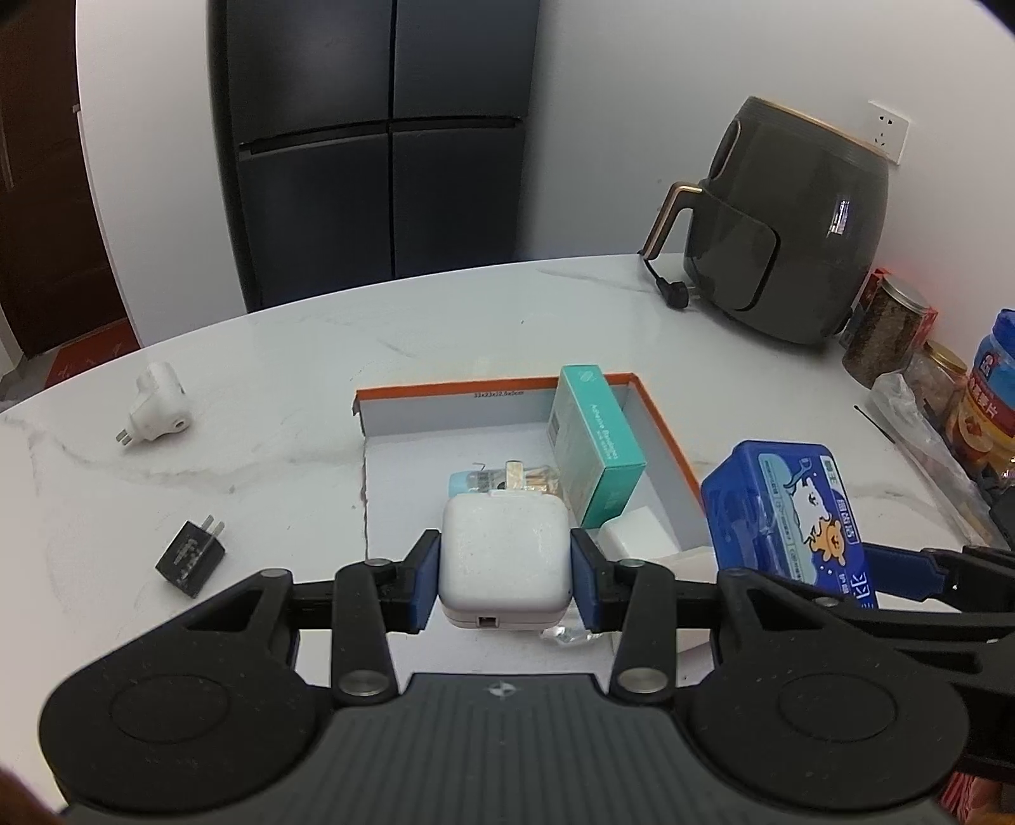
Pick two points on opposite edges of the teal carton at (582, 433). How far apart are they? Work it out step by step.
Real size ~ 10.5 cm
Edges: (558, 383), (621, 512)
Size in pixels = sqrt((621 - 558)**2 + (512 - 383)**2) = 144 px
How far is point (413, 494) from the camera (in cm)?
34.3
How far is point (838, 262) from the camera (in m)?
0.447
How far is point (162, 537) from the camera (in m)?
0.290
